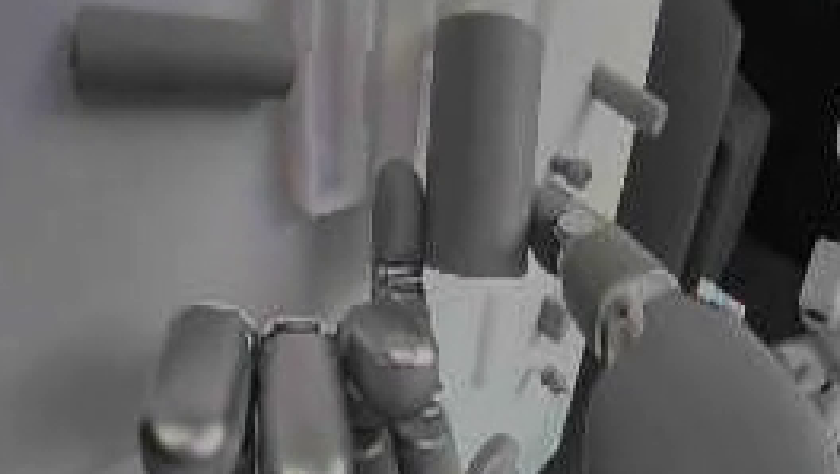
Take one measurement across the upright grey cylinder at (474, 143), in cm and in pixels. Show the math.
True span: about 3.2 cm
Endpoints: (427, 141), (535, 146)
Span in pixels = sqrt((535 - 427)^2 + (146 - 141)^2) = 108 px
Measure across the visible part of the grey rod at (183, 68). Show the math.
True span: about 1.5 cm
Endpoints: (182, 99), (185, 14)
Span in pixels = sqrt((185 - 182)^2 + (99 - 14)^2) = 85 px
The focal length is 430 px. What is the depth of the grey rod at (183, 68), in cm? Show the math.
Depth = focal length * true span / span in pixels = 430 * 1.5 / 85 = 7.6 cm
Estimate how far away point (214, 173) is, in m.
0.098
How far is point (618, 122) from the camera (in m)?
0.263
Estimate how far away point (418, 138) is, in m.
0.143
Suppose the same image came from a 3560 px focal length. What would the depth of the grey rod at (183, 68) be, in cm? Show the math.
Depth = focal length * true span / span in pixels = 3560 * 1.5 / 85 = 62.8 cm
